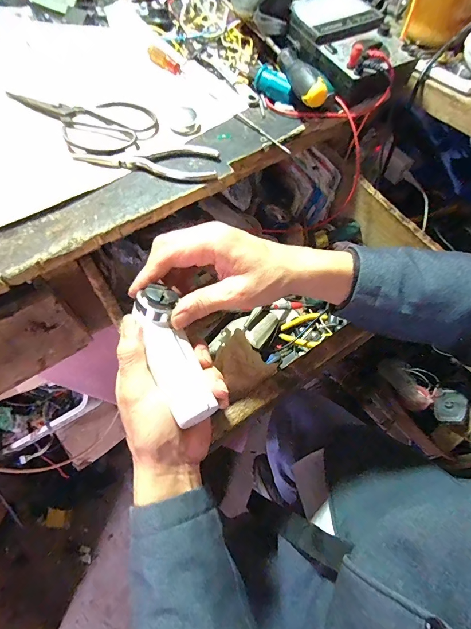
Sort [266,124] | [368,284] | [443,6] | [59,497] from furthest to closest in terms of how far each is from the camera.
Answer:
1. [59,497]
2. [443,6]
3. [266,124]
4. [368,284]

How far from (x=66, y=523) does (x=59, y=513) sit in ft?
0.100

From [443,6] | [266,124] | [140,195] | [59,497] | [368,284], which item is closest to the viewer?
[368,284]

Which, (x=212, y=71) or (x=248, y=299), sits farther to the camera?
(x=212, y=71)

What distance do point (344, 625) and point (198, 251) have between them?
316mm

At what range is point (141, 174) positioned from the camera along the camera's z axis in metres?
0.352

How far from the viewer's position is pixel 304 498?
47.9 centimetres

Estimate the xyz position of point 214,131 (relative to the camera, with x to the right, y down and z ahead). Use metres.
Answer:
(-0.025, -0.216, 0.390)

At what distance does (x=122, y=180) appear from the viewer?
0.348 meters

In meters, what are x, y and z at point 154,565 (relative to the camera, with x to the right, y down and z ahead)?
(-0.058, 0.182, 0.240)

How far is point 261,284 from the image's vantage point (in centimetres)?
28.0

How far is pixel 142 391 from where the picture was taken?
265mm

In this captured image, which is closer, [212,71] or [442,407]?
[212,71]

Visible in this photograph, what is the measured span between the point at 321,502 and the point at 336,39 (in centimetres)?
59.6

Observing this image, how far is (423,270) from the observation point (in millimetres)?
318

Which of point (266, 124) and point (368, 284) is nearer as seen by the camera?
point (368, 284)

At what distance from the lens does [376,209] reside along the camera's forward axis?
0.468 metres

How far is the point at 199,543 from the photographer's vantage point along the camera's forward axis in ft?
0.844

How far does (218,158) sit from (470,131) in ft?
1.081

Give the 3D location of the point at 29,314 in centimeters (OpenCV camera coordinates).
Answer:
(-23.0, 0.0, 37.0)

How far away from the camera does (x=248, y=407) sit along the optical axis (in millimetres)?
329

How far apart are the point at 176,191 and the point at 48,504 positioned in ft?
3.089

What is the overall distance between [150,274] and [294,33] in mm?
374
